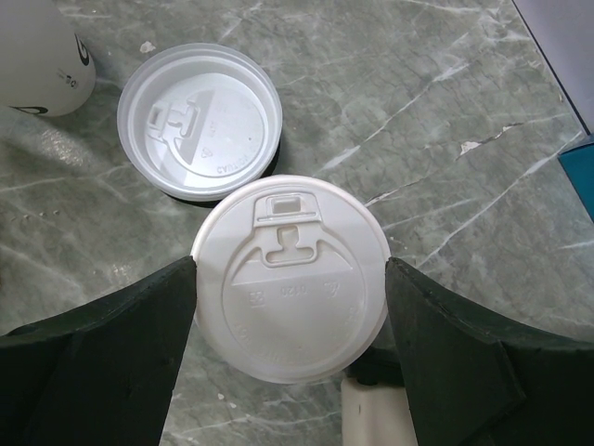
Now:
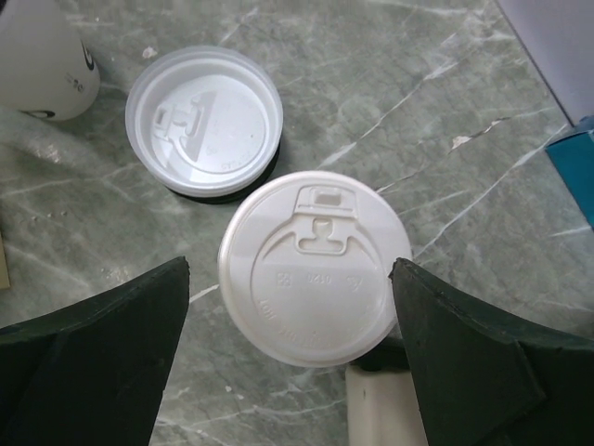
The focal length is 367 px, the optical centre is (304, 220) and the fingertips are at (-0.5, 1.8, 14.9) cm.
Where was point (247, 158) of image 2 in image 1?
[244, 162]
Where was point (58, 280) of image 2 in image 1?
[49, 280]
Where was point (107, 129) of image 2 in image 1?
[102, 126]
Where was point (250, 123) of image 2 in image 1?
[248, 124]
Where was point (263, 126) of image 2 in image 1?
[261, 129]
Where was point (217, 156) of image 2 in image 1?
[213, 159]
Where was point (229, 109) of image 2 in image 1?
[227, 109]
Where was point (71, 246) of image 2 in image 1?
[62, 246]
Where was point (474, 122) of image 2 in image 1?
[484, 127]
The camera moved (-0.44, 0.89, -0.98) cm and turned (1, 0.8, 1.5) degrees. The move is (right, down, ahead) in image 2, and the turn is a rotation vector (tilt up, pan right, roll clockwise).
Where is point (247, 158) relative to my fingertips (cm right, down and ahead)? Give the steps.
Match in image 1: (244, 162)
Lens distortion: small
Without the rotation = (244, 162) rotated by (-1, -0.8, -1.5) degrees = (237, 170)
Parallax in y = 170 - 158 = 12 px
Pixels from centre = 170 - 220 = -50 px
Depth = (focal length · move down - pixels from centre · move ahead) / parallax = (367 · 0.89 - (-50) · (-0.98)) / 12 = (326.63 - 49) / 12 = 277.63 / 12 = 23.1 cm
Right of the camera = (x - centre x) · depth / focal length = (247 - 304) · 23.1 / 367 = -3.6 cm
Down from the camera = (y - centre y) · depth / focal length = (158 - 220) · 23.1 / 367 = -3.9 cm
From the fingertips = (right, down, depth) - fingertips = (-3.6, -3.9, 23.1) - (-0.5, 1.8, 14.9) = (-3.1, -5.7, 8.2) cm
If I closed now, would that point be between the fingertips? no
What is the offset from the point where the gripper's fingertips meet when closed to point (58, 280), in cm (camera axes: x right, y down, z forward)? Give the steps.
Match in image 1: (49, 280)
Lens distortion: small
Without the rotation = (49, 280) rotated by (-1, -0.8, -1.5) degrees = (42, 294)
Parallax in x = 42 - 58 = -16 px
Pixels from centre = 42 - 304 = -262 px
Depth = (focal length · move right - pixels from centre · move ahead) / parallax = (367 · (-0.44) - (-262) · (-0.98)) / (-16) = (-161.48 - 256.76) / (-16) = -418.24 / (-16) = 26.1 cm
Right of the camera ≈ -17.8 cm
Down from the camera ≈ 4.3 cm
From the fingertips = (right, down, depth) - fingertips = (-17.8, 4.3, 26.1) - (-0.5, 1.8, 14.9) = (-17.3, 2.5, 11.2) cm
If I closed now, would that point be between the fingertips? no
